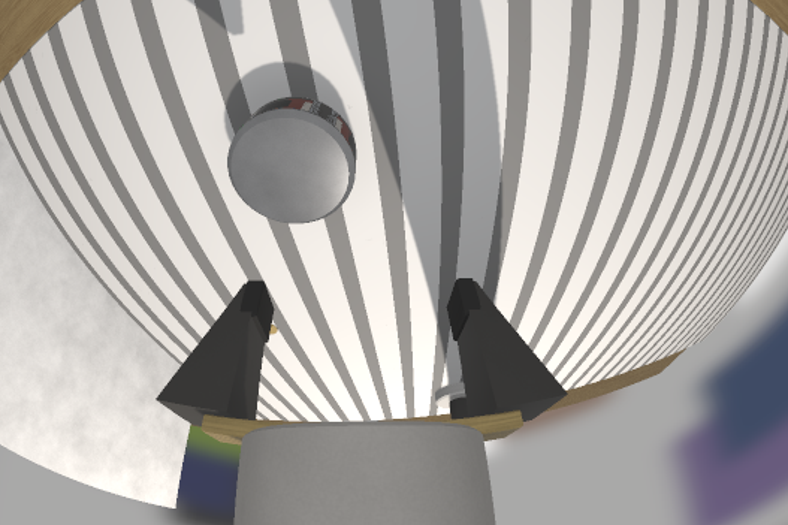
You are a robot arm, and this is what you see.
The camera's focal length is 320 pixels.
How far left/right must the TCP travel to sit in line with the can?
4.0cm left, roughly.
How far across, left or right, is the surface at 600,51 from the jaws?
That's 17.3cm right.
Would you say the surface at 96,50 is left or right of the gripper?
Hmm, left.
